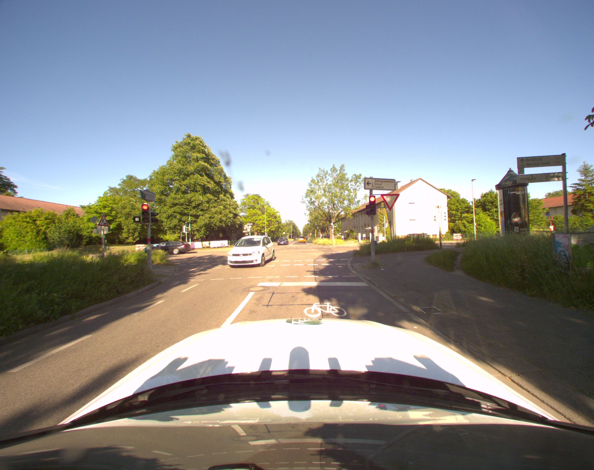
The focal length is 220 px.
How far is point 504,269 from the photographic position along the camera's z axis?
5.67 m

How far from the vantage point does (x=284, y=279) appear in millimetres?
7760

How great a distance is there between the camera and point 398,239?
1497 cm

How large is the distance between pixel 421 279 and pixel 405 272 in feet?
4.03

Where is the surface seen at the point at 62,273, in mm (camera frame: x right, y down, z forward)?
(-5838, 951, 5442)

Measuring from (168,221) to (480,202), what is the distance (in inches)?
1802

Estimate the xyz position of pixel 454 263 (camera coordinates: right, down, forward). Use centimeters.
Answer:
(616, 119, 892)

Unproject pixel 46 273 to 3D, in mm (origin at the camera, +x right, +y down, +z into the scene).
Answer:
(-6636, 1032, 5787)

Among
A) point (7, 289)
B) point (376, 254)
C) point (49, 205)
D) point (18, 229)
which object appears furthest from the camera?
point (49, 205)

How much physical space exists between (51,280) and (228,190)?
31.7 meters

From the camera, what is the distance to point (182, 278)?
8.79 metres

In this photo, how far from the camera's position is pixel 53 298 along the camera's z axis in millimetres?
4559

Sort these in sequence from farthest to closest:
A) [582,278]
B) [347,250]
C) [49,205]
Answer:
1. [49,205]
2. [347,250]
3. [582,278]

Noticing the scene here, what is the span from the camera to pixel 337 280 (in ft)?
24.1

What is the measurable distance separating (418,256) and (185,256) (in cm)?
1885

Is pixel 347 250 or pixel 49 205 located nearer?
pixel 347 250

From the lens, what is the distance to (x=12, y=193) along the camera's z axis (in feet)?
160

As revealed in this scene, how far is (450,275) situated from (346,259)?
6174mm

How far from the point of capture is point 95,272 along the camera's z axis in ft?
19.3

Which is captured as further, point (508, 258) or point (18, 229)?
point (18, 229)

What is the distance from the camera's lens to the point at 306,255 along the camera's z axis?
53.3 ft

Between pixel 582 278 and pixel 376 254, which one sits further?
pixel 376 254

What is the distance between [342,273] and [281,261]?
198 inches
